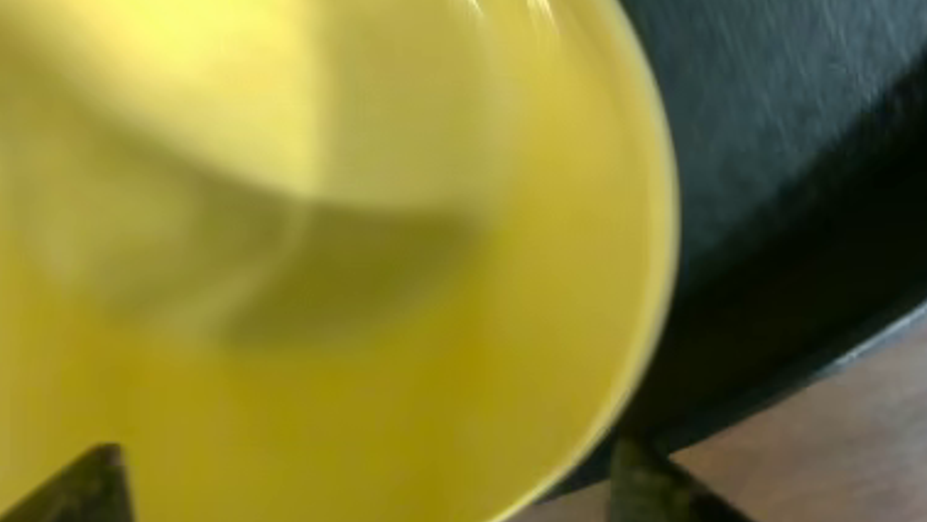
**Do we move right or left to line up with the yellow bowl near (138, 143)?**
Looks like left.

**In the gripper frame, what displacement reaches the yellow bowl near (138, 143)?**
The gripper should go 3.9cm to the left, 2.3cm up and 5.2cm forward.

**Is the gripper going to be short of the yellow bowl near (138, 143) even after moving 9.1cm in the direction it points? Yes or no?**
no

